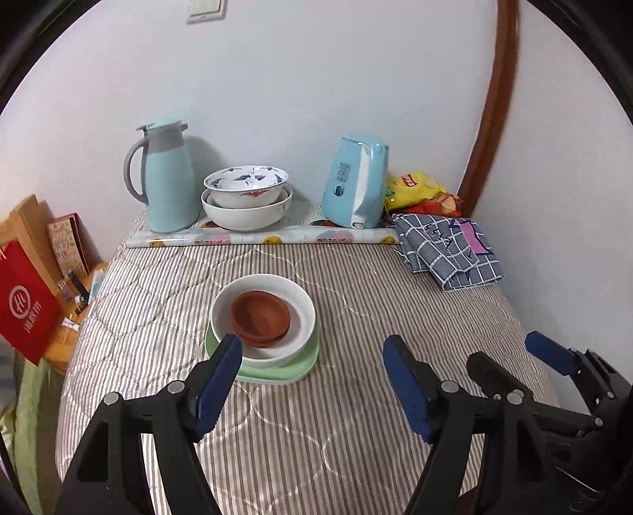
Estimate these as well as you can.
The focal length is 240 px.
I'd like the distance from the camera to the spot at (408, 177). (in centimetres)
58.0
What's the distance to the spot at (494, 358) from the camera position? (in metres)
0.333
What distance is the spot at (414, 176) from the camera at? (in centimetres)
57.3
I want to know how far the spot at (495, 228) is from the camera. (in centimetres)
58.6
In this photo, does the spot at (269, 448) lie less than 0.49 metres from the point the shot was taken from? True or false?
True.
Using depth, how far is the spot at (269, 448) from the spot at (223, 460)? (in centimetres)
5.7
